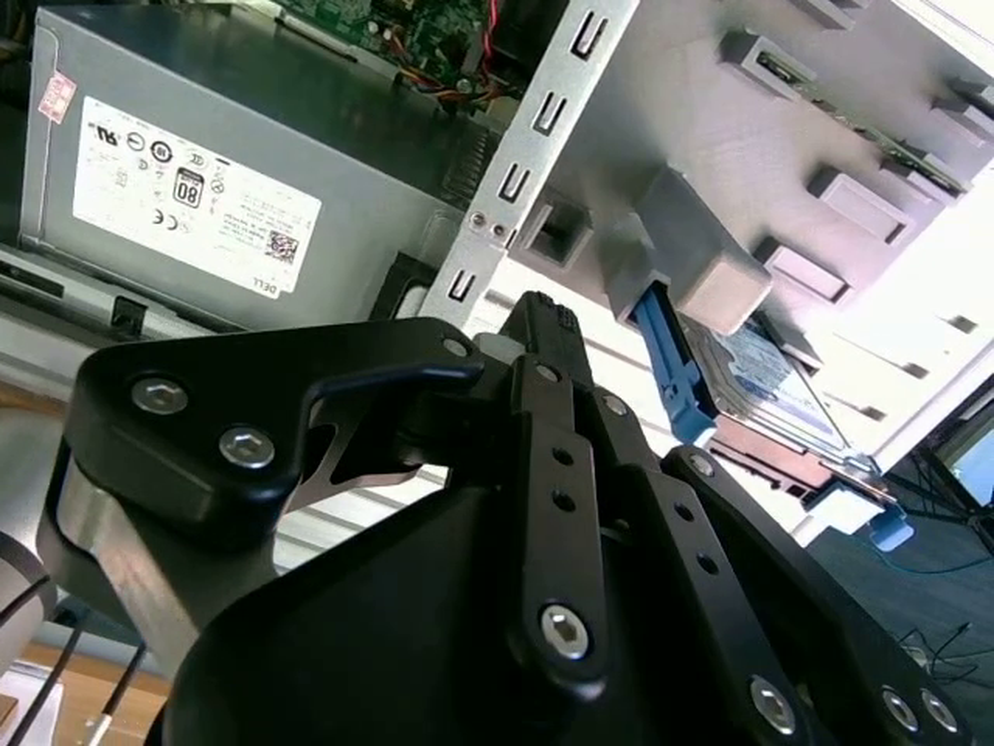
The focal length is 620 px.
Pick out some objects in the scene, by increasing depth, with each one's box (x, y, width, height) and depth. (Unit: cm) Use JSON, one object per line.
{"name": "gray power supply", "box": [16, 6, 481, 323], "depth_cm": 19.8}
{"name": "hard drive", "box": [685, 320, 168, 142], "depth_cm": 28.6}
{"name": "green circuit board", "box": [276, 0, 213, 95], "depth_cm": 30.0}
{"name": "green circuit board", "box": [756, 51, 215, 148], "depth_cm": 31.4}
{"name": "black cable", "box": [103, 643, 43, 73], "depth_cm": 49.0}

